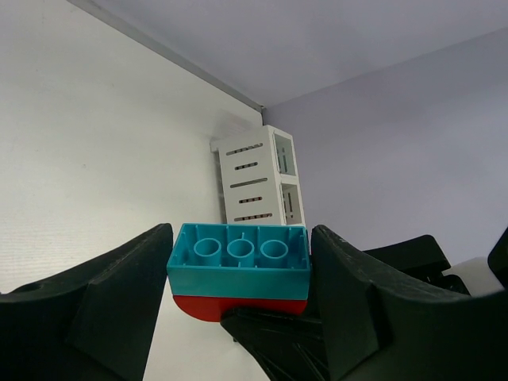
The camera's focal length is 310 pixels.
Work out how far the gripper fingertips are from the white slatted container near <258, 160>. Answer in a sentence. The fingertips are 40.2 cm from the white slatted container near <258, 160>.
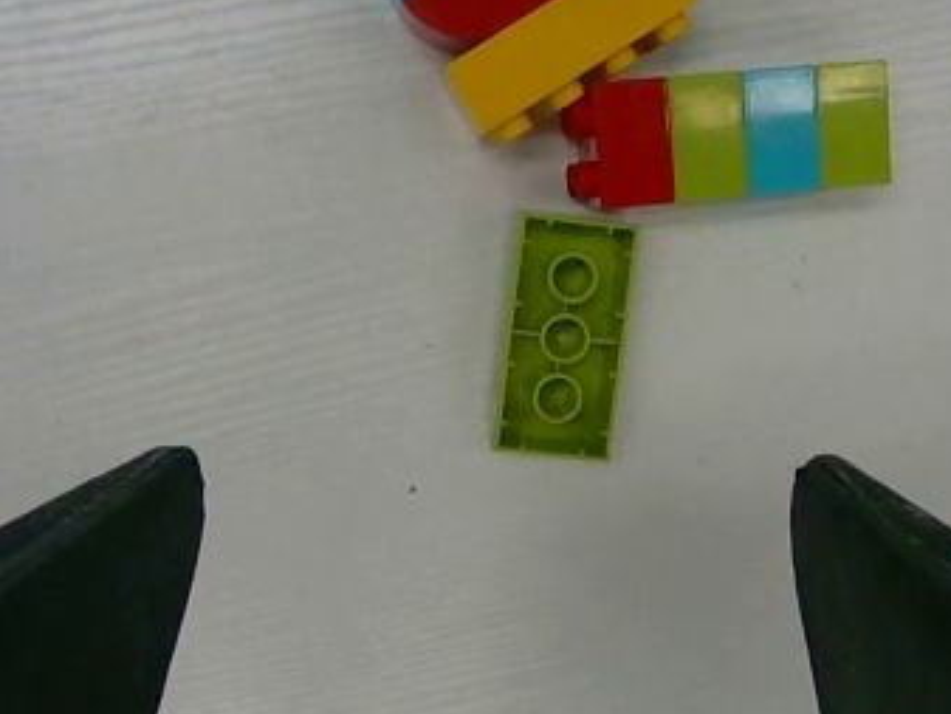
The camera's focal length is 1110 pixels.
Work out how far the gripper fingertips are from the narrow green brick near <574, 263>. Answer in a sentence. The fingertips are 15.3 cm from the narrow green brick near <574, 263>.
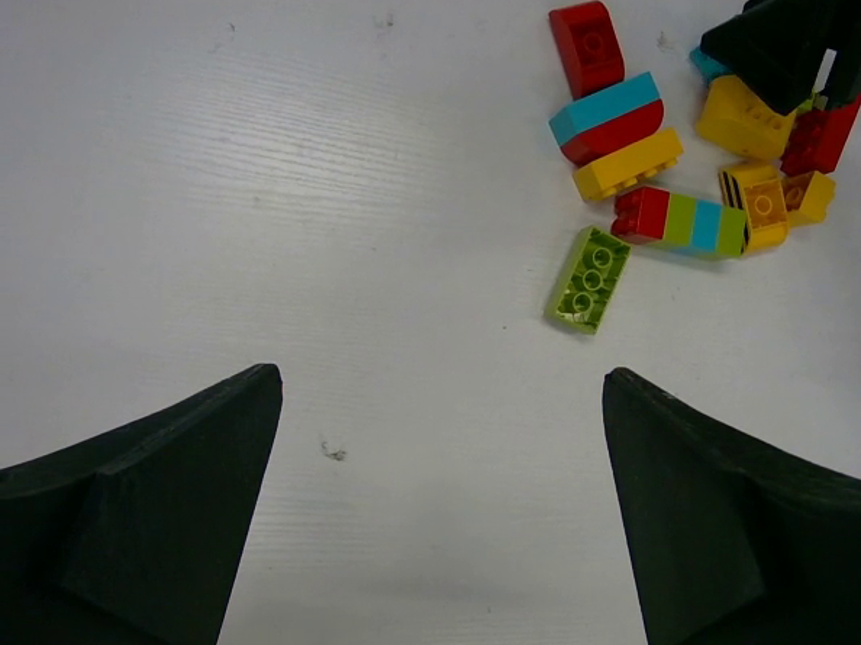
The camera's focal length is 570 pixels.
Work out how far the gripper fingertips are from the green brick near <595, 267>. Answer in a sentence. The fingertips are 23.6 cm from the green brick near <595, 267>.
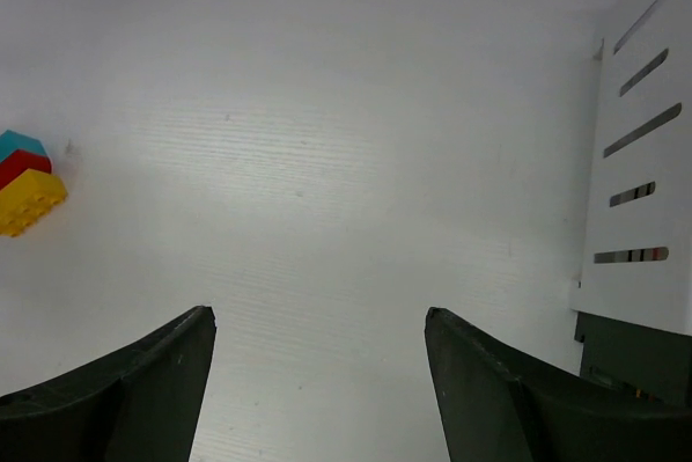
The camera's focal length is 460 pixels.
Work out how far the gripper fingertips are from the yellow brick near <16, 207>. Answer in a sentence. The fingertips are 31.7 cm from the yellow brick near <16, 207>.
